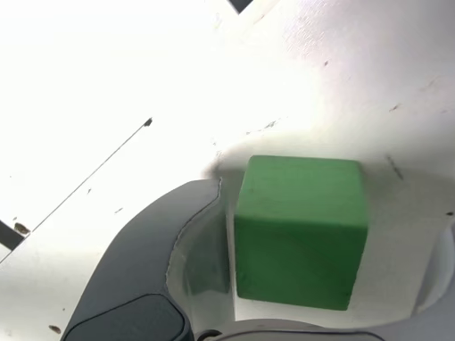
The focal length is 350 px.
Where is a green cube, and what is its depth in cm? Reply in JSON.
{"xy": [301, 214], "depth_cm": 10.5}
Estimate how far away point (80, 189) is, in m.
0.169
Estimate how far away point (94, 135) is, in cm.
14.8
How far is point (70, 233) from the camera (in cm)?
19.0
